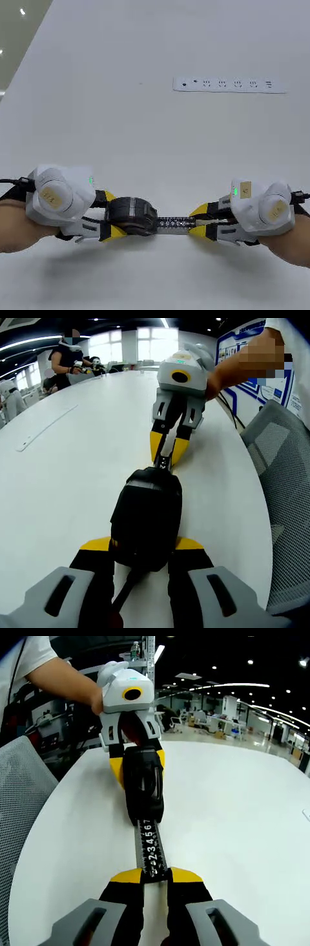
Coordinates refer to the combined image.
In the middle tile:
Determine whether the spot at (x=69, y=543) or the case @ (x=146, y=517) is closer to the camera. The case @ (x=146, y=517) sits closer.
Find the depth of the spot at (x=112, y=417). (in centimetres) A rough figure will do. Looks like 35 centimetres.
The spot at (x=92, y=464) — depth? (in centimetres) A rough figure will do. 22 centimetres or so.
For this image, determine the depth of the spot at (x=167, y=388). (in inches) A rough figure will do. 8 inches or so.
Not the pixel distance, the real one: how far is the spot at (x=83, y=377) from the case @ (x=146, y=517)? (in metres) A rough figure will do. Close to 1.54 metres.
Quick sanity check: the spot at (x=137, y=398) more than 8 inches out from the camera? Yep
